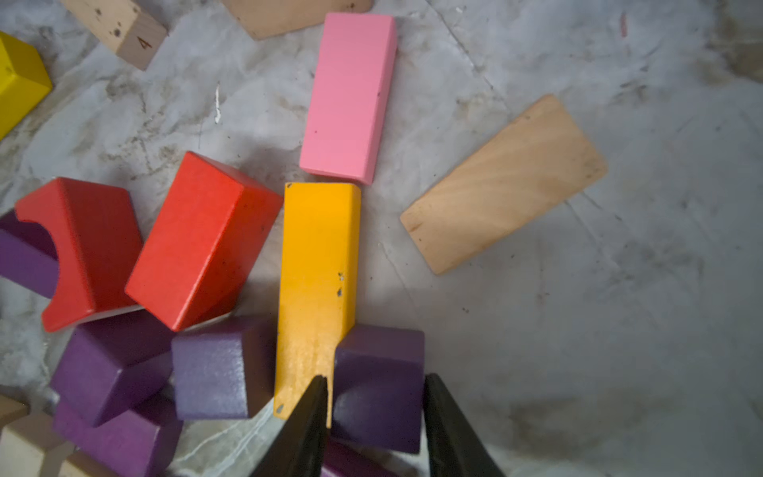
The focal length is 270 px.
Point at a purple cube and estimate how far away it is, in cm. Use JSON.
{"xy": [380, 355], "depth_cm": 8.8}
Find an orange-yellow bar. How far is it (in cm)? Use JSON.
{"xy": [322, 207], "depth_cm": 10.6}
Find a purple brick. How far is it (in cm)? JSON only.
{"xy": [115, 366], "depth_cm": 10.5}
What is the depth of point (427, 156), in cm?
11.5
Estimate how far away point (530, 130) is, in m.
0.087
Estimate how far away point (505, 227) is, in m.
0.096
